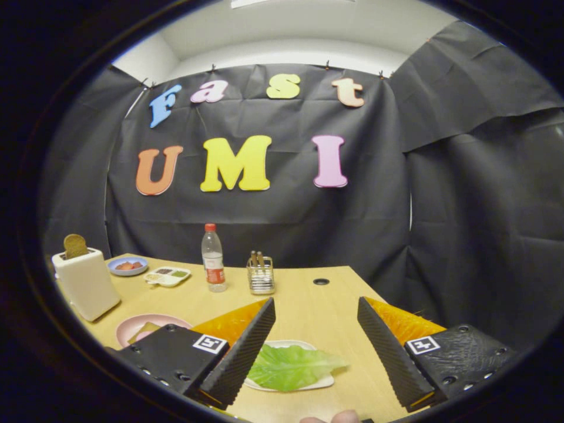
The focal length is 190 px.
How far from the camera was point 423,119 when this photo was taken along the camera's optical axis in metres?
0.626

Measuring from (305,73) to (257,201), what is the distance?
963 millimetres

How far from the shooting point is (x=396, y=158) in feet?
2.708

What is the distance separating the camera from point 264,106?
2.889 ft

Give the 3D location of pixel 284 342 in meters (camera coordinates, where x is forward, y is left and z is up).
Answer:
(0.261, 0.014, -0.269)

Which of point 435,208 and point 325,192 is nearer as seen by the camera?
point 435,208

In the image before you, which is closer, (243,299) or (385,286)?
(243,299)

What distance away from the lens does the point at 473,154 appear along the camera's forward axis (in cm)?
38.7

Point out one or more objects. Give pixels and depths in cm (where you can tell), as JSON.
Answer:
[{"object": "toaster", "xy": [86, 282]}, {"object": "pink plate", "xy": [135, 327]}, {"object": "white tray", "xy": [326, 383]}, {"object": "tabletop", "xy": [318, 305], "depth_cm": 41.6}, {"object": "bread slice", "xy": [75, 245]}, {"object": "leafy greens", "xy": [291, 365]}]

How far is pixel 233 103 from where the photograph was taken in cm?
87.5

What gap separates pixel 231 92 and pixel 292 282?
1160 mm

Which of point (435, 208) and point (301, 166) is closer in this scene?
point (435, 208)

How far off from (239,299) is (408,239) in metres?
0.861

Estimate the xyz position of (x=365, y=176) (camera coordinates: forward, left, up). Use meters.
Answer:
(0.876, -0.415, 0.207)

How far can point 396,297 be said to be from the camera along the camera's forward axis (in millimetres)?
815

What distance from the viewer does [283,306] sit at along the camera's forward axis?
422 millimetres

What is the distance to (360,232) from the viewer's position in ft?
2.893

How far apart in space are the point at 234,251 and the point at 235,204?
25.2 cm
